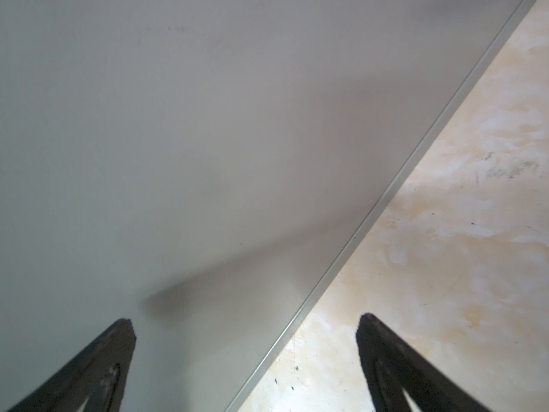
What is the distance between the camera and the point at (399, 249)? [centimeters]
22.0

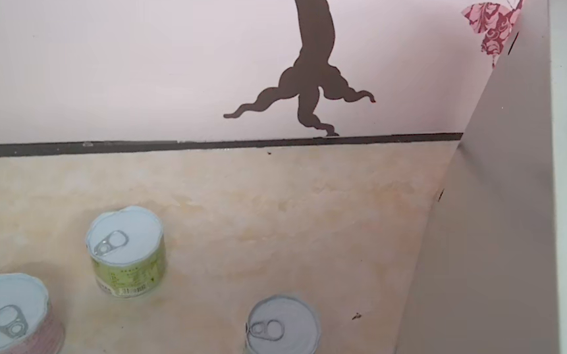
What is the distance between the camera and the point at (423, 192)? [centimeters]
67.5

